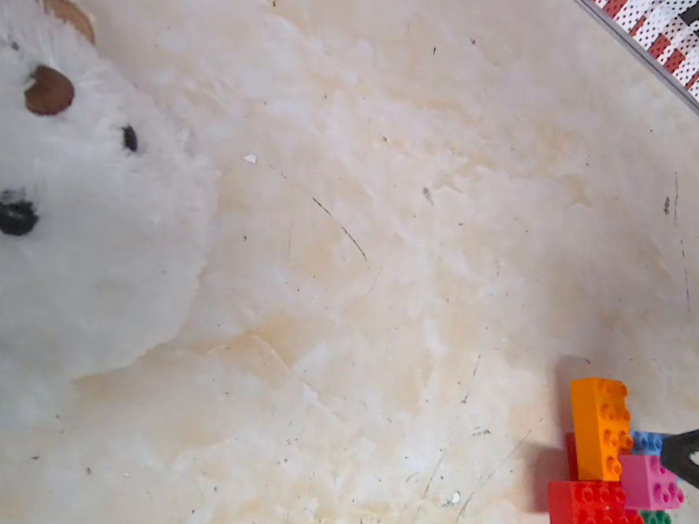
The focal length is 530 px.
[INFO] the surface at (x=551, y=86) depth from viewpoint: 49.1 centimetres
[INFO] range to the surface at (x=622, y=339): 44.5 centimetres
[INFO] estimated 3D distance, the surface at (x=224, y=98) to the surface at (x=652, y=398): 40.2 centimetres
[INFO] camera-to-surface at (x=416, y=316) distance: 33.4 centimetres
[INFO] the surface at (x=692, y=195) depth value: 58.1 centimetres
